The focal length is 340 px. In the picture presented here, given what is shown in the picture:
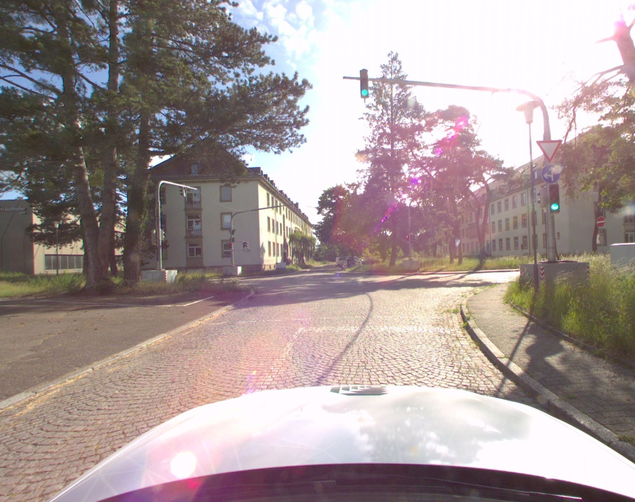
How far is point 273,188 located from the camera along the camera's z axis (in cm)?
5095

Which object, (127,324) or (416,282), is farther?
(416,282)

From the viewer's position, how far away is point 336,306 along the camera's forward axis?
1073cm

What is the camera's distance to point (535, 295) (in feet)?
25.7

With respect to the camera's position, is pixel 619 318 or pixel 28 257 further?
pixel 28 257

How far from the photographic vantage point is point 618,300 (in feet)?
15.6

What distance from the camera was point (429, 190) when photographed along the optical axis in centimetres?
3123

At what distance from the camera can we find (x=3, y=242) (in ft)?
157

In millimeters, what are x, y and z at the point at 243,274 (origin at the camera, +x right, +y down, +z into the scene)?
(-7376, 2372, 36120)

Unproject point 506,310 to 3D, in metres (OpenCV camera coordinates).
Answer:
(4.93, 1.52, 8.43)

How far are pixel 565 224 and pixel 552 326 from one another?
46.3 meters

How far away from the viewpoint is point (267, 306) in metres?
11.9

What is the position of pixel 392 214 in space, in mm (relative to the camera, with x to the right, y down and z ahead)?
(8249, -3958, 36583)

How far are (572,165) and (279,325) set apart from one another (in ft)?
41.4

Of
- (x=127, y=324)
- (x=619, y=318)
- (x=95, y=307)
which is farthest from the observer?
(x=95, y=307)

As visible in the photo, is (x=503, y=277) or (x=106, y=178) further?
(x=503, y=277)

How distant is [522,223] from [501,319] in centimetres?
5495

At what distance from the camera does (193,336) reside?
777 centimetres

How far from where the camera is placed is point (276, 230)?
54706 mm

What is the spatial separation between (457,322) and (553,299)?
2.09 metres

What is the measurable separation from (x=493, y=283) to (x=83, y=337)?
1719cm

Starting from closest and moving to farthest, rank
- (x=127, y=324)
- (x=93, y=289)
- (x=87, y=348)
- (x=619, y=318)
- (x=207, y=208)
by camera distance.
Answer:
(x=619, y=318) < (x=87, y=348) < (x=127, y=324) < (x=93, y=289) < (x=207, y=208)

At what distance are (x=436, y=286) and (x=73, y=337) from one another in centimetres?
1437
